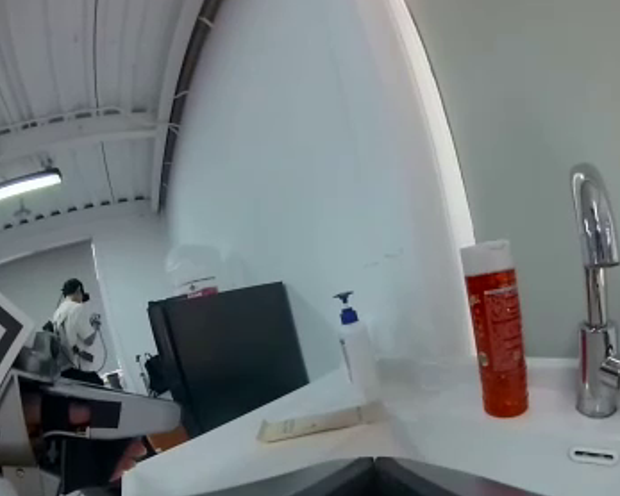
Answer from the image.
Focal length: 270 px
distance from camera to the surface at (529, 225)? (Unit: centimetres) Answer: 40.1 cm.
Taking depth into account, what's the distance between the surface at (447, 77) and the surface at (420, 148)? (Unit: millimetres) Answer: 216 mm.
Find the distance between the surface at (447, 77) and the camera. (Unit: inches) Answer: 21.1 in.
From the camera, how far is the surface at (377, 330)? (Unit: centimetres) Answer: 52.8 cm.
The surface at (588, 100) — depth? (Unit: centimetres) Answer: 30.1 cm.
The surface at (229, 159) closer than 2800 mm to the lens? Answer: Yes.
